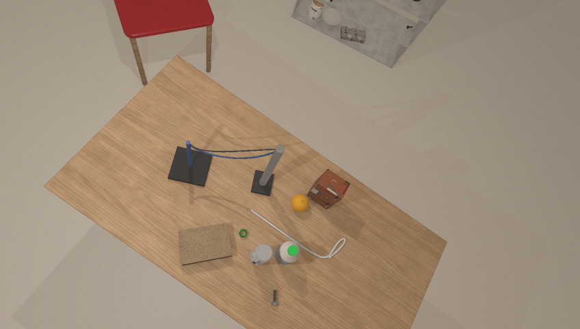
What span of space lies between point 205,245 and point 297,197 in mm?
337

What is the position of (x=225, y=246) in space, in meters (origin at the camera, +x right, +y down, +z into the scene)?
(-0.203, 0.256, 1.148)

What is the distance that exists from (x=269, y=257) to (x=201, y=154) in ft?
1.414

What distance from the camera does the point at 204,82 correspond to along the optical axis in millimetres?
1363

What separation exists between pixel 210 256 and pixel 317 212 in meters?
0.397

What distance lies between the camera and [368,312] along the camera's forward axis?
1.216m

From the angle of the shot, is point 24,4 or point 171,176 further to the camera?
point 24,4

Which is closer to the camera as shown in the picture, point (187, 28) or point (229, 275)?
point (229, 275)

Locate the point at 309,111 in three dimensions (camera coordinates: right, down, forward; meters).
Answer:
(0.124, -0.337, 2.330)

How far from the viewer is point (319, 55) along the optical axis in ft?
8.170

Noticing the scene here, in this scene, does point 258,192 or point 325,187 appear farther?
point 258,192

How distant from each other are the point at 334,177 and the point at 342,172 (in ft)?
0.630

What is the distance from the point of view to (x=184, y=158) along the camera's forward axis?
1.237 m

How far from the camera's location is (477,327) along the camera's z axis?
210.2 cm

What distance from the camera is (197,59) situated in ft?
7.469

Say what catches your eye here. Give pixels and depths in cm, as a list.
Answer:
- bottle (287, 253): 110.4 cm
- can (261, 254): 107.1 cm
- box (204, 244): 113.7 cm

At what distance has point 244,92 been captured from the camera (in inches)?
89.47

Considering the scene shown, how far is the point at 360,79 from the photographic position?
2.499 m
